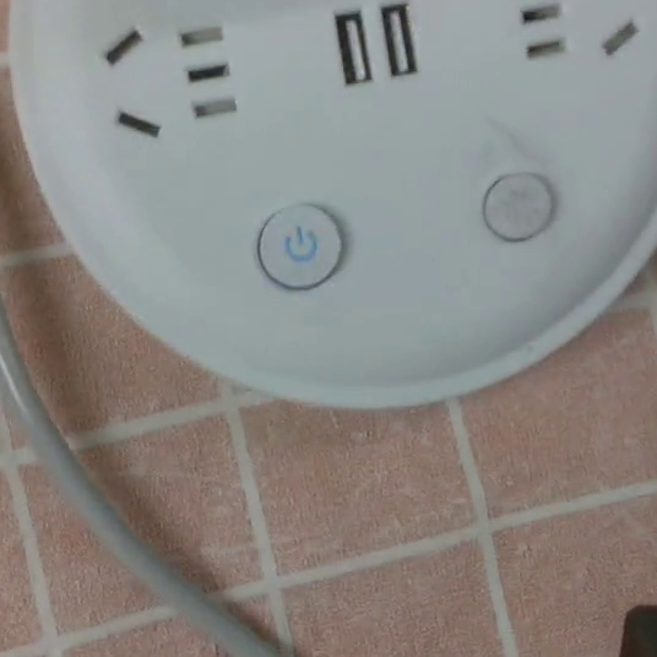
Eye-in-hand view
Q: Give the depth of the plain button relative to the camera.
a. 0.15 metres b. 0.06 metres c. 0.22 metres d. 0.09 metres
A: c.
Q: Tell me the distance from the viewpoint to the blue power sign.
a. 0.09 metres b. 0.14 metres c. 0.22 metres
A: c.
